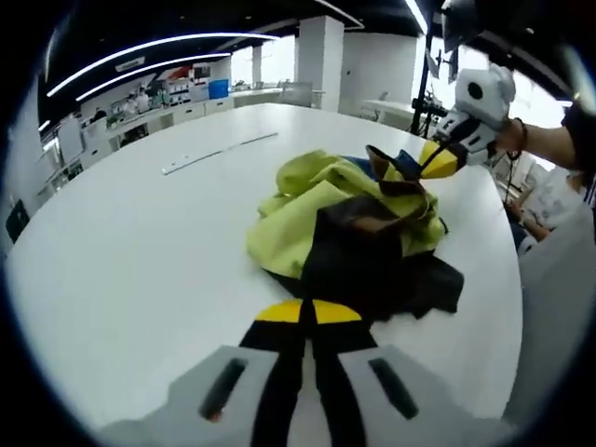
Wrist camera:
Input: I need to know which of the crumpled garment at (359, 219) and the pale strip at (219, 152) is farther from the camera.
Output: The pale strip is the more distant one.
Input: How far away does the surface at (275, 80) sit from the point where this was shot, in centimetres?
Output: 464.2 cm, roughly.
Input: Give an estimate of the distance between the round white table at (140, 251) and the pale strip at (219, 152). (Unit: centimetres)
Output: Looks like 28.0 cm.
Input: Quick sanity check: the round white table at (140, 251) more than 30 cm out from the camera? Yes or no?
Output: No
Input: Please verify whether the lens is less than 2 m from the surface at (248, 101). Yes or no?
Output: No
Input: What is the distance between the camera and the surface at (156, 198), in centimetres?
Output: Approximately 24.0 cm.
